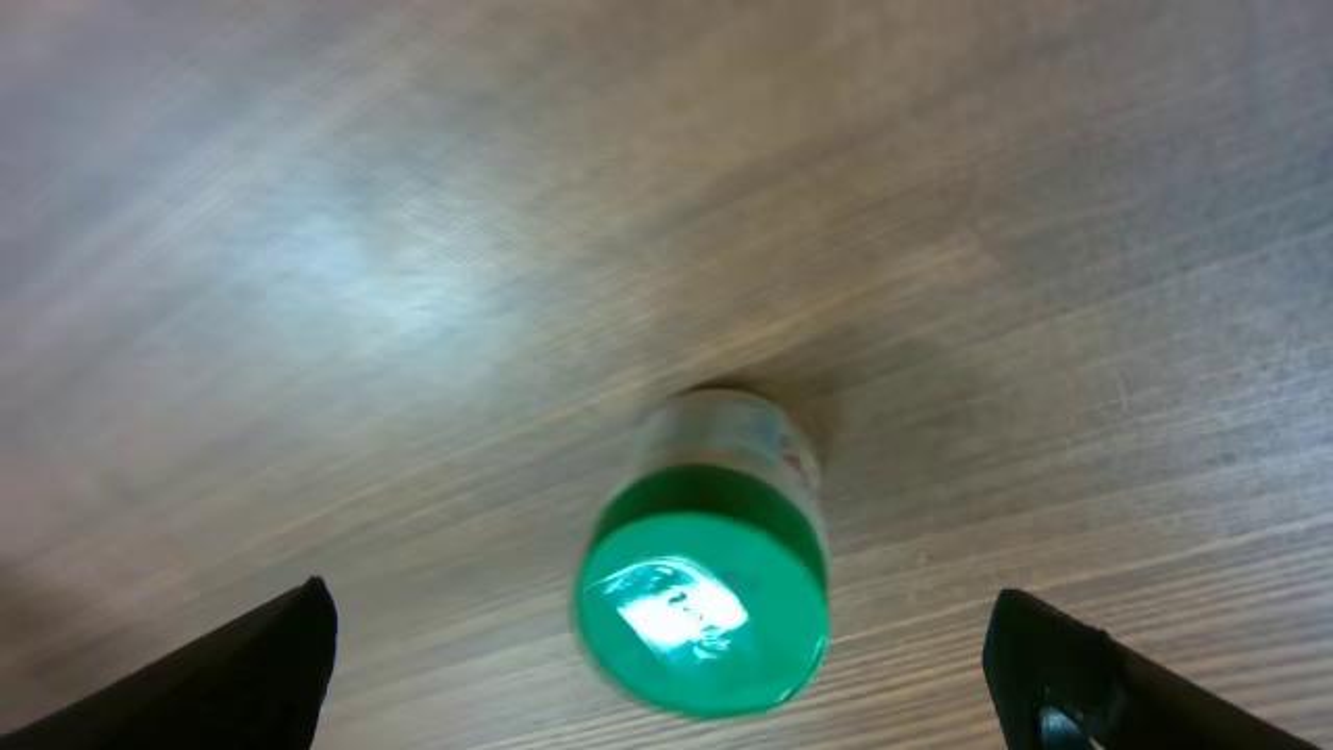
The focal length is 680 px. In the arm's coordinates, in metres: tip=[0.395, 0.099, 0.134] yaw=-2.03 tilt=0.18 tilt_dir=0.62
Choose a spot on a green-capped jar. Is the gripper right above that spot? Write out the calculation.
Green-capped jar: at (700, 586)
Where the gripper would land: (683, 521)
Error right in the picture ~ 0.004 m
Error up in the picture ~ -0.012 m
Picture right, in the arm's axes = (cos(yaw), sin(yaw)) = (cos(-2.03), sin(-2.03)) = (-0.443, -0.896)
Picture up, in the arm's axes = (-sin(yaw), cos(yaw)) = (0.896, -0.443)
Move = error right * picture right + error up * picture up = 0.004 * (-0.443, -0.896) + (-0.012) * (0.896, -0.443) = (-0.013, 0.002) m
New position = tip + move = (0.395, 0.099) + (-0.013, 0.002) = (0.382, 0.101) m
Distance to move = sqrt((-0.013)**2 + 0.002**2) = 0.013 m
Lined up (within 0.02 m)? 0.013 < 0.02, so yes
